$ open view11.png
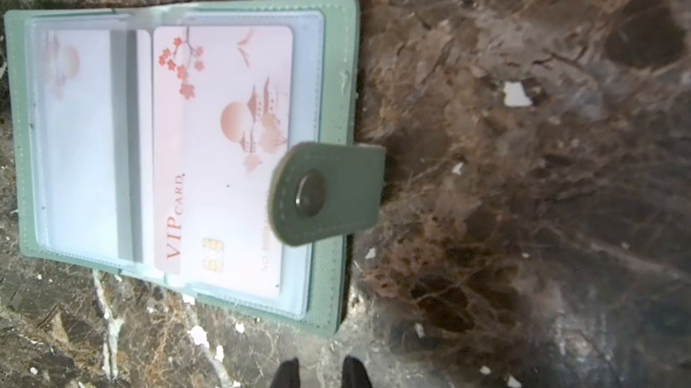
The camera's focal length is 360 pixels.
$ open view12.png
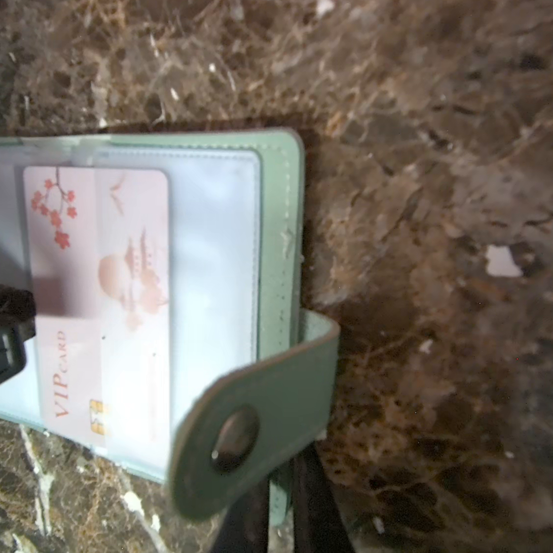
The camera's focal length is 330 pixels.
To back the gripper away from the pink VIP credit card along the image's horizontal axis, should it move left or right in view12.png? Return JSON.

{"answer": "right"}

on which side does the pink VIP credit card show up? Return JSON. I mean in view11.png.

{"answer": "left"}

